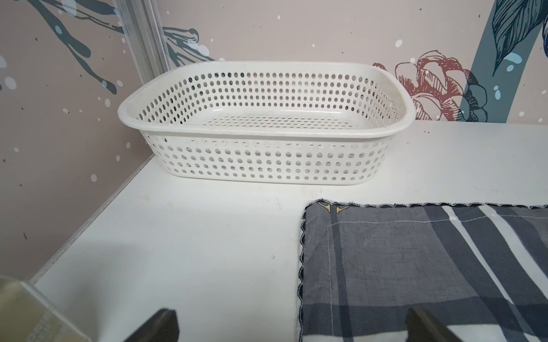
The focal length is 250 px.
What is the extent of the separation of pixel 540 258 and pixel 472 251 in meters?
0.059

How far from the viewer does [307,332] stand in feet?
0.597

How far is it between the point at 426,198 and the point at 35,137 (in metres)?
0.455

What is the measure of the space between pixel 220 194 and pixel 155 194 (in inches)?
3.19

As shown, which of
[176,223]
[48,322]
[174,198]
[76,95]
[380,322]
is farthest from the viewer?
[76,95]

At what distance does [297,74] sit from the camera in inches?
17.10

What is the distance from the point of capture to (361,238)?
0.801 feet

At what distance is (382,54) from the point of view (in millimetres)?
405

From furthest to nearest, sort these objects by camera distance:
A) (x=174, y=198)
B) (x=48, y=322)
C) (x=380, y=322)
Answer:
(x=174, y=198), (x=380, y=322), (x=48, y=322)

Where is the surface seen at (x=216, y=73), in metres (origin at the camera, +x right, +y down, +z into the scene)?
(-0.100, -0.161, 0.451)

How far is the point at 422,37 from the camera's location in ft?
1.255

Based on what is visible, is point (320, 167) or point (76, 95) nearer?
point (320, 167)

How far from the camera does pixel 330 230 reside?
25.5 cm

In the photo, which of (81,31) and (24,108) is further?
(81,31)

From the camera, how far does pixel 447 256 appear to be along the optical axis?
0.220 m

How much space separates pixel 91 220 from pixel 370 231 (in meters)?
0.308

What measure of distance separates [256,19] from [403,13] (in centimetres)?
23.3

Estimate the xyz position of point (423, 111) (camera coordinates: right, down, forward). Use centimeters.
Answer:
(27.6, -10.1, 43.2)

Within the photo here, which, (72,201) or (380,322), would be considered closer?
(380,322)

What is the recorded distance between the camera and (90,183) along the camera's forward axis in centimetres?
36.1

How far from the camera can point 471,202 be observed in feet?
0.893

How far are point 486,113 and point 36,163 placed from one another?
26.15 inches

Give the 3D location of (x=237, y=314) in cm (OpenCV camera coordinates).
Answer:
(-2.8, 10.9, 19.8)
